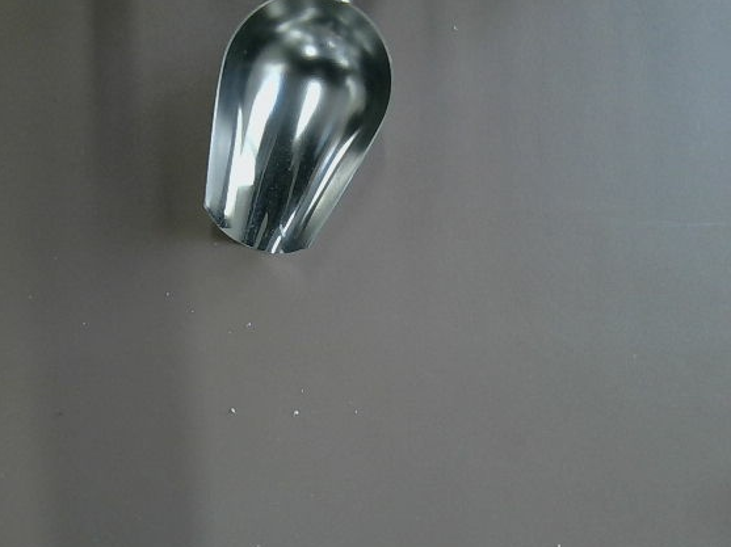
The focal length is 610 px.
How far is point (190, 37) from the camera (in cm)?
37.6
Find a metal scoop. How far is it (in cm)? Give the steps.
Location: (303, 87)
Edges: (216, 99), (379, 125)
Apparent size = √((379 - 216)² + (125 - 99)²) = 165 px
Physical size ≈ 9.4 cm
Depth = focal length · physical size / apparent size = 610 · 9.4 / 165 = 34.8 cm
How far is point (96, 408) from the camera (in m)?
0.377
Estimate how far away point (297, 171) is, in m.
0.357
